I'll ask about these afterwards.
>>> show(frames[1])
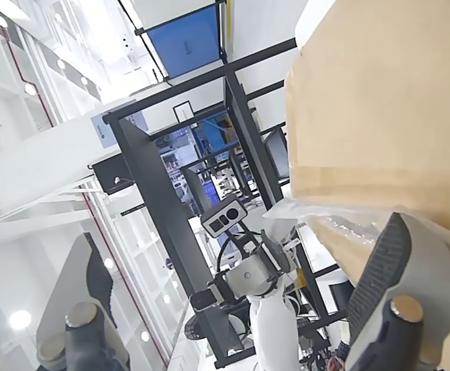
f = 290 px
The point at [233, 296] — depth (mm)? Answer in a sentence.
The depth is 374 millimeters.
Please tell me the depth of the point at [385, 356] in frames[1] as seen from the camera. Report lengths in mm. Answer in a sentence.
Its depth is about 58 millimeters.
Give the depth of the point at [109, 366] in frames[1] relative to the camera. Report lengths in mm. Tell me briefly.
Roughly 68 millimeters.
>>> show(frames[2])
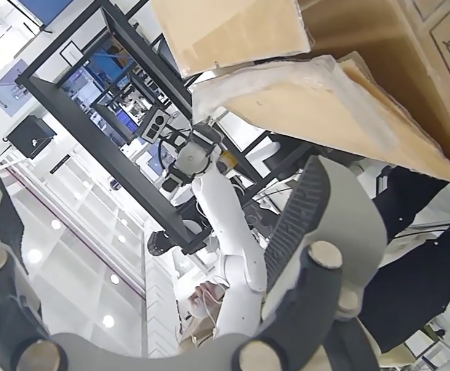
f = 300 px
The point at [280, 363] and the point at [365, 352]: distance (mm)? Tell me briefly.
approx 31 millimeters
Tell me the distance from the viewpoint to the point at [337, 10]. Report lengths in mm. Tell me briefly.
Roughly 150 millimeters from the viewpoint.
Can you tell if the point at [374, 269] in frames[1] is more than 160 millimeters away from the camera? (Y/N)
N.
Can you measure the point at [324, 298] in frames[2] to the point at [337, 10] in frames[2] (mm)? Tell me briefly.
Estimated: 140 millimeters.
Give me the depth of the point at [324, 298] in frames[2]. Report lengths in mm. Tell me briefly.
Approximately 73 millimeters.
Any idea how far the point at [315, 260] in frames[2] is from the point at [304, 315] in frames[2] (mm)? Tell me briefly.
Looks like 12 millimeters.
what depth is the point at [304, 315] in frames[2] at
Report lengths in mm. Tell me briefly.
Close to 70 millimeters.
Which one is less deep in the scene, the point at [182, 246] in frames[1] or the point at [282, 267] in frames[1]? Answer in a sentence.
The point at [282, 267] in frames[1] is closer to the camera.
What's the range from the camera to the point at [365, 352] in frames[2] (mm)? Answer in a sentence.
The point at [365, 352] in frames[2] sits about 83 millimeters away.
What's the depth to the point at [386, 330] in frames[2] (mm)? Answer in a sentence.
It's 859 millimeters away.
